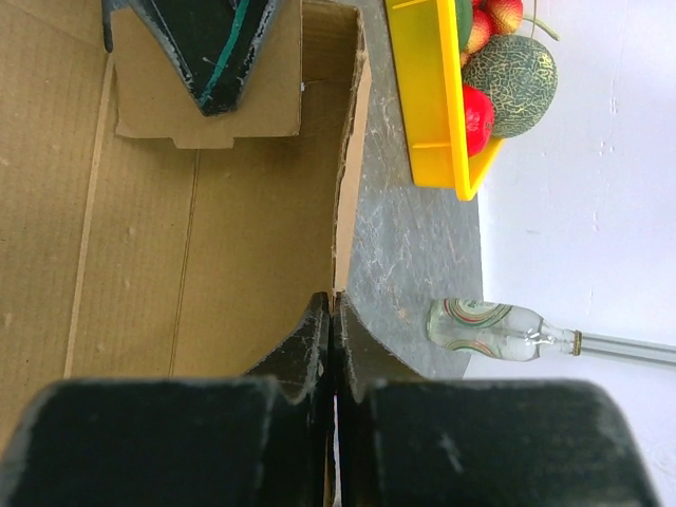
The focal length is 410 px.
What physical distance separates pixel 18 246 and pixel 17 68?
2.43 inches

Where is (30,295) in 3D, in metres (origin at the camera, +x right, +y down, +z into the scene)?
(-0.114, 0.015, 0.152)

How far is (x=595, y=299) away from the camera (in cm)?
71.0

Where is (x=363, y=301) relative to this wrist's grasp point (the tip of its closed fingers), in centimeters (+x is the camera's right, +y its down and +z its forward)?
(2.7, 2.4, 22.1)

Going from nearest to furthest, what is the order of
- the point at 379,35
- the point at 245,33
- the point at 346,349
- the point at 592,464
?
the point at 592,464
the point at 346,349
the point at 245,33
the point at 379,35

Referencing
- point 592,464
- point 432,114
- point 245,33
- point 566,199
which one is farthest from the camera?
point 566,199

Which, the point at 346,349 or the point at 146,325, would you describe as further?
the point at 146,325

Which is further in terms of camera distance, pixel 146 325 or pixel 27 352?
pixel 146 325

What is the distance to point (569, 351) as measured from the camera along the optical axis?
44.3cm

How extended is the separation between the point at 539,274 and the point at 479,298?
114mm

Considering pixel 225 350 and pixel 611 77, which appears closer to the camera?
pixel 225 350

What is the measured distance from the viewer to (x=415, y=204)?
456mm

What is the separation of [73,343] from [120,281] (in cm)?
3.1

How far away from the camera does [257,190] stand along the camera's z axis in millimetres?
189

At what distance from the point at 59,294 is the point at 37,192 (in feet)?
0.13

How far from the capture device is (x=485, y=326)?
1.552 feet

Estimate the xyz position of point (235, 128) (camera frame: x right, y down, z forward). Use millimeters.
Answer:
(-36, -44, 145)

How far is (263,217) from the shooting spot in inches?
7.46

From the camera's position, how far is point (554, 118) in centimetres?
60.2

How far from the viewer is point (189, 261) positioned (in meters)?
0.20

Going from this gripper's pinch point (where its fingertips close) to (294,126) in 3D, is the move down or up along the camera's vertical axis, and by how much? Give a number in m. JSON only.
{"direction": "up", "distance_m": 0.061}

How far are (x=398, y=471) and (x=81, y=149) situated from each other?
0.18 metres

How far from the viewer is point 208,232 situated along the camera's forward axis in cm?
19.8

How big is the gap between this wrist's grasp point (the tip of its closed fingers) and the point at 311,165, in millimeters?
63

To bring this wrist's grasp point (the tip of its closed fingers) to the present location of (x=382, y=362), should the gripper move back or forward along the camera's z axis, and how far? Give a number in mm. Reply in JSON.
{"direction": "back", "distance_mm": 62}

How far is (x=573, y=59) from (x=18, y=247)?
25.70 inches

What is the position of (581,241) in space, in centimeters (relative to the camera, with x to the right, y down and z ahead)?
(40.3, -2.1, 67.2)
